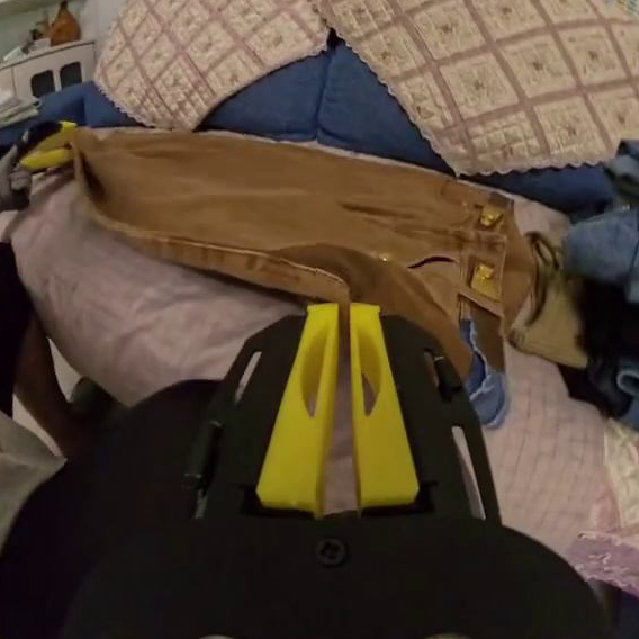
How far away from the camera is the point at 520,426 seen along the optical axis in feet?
0.82

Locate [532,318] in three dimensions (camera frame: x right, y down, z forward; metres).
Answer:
(0.248, 0.001, 0.317)

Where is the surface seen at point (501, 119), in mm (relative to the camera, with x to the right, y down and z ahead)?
(361, -406, 497)

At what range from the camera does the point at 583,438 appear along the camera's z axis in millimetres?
232

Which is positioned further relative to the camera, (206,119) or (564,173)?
(206,119)

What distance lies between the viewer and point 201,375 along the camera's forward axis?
0.31 meters

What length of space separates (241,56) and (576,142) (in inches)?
32.69

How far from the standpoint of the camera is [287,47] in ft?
2.03

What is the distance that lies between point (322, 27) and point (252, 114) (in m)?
0.29

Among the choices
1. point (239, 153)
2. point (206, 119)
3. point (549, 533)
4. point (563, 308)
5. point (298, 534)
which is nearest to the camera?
point (298, 534)

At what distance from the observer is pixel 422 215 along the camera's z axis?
46.4 cm

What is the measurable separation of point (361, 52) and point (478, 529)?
0.83m

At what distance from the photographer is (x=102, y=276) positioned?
362mm

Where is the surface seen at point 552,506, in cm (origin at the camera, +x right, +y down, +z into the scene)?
(21.7, 18.2, 21.9)

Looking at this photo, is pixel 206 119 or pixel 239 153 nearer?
pixel 239 153

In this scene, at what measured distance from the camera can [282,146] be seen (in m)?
0.68

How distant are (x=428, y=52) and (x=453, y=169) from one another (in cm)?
27.1

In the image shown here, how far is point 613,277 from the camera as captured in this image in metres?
0.22

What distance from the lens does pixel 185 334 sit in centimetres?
32.5

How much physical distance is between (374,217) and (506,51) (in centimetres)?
51.2

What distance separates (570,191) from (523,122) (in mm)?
181

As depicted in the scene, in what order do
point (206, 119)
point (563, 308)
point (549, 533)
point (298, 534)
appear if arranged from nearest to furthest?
point (298, 534) → point (549, 533) → point (563, 308) → point (206, 119)

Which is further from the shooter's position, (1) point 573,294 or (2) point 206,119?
(2) point 206,119
